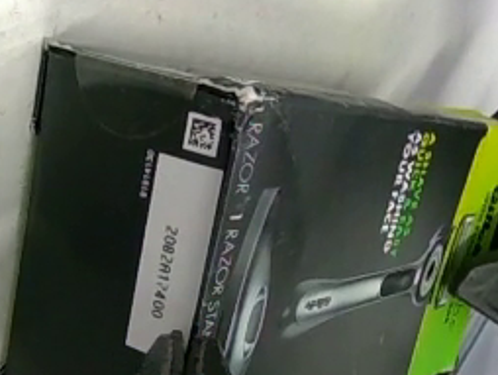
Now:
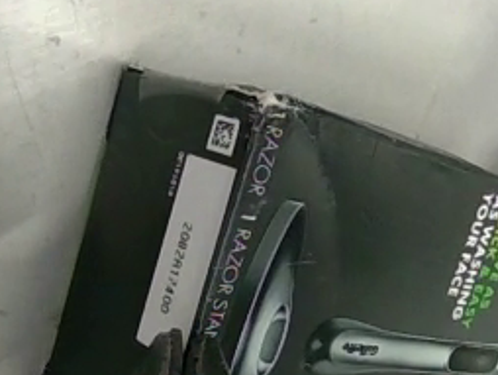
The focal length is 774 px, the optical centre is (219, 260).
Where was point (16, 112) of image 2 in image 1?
out of view
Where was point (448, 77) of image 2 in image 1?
[361, 41]
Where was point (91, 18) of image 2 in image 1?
out of view
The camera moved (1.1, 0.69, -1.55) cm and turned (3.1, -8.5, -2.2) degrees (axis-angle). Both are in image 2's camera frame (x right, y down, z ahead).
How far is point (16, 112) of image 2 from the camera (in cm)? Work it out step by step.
Same point in image 1: out of view, so can't triangulate
Depth by eye ≈ 16.5 cm
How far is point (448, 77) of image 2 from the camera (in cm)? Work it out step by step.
Same point in image 1: (361, 41)
Lens distortion: small
With the camera's turn undone = (361, 41) rotated by (-3.1, 8.5, 2.2) degrees = (489, 86)
Disparity in x = 489 − 448 = 41 px
Pixels from centre = 489 − 219 = 270 px
Depth = (focal length × move right − pixels from centre × move ahead) ÷ disparity = (774 × 1.1 − 270 × (-1.55)) ÷ 41 = (851.4 − (-418.5)) ÷ 41 = 1269.9 ÷ 41 = 31.0 cm
